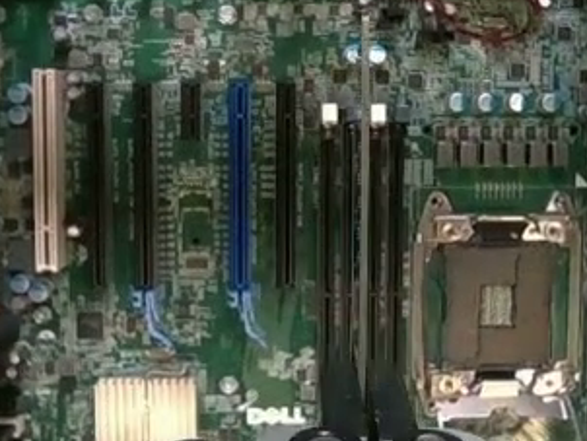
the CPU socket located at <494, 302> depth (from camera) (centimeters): 34.7
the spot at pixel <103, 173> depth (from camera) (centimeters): 32.9
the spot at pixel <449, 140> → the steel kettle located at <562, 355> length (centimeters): not in the image
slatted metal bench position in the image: not in frame
